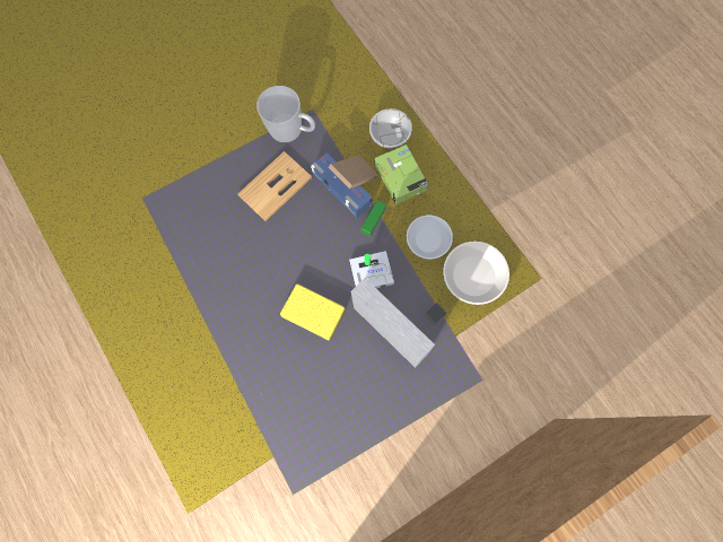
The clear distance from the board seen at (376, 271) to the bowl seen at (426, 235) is 44mm.
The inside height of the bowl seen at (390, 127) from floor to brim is 26mm.
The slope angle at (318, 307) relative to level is 0°.
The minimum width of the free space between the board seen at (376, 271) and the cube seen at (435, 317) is 85mm.
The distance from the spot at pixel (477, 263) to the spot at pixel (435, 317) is 145mm.
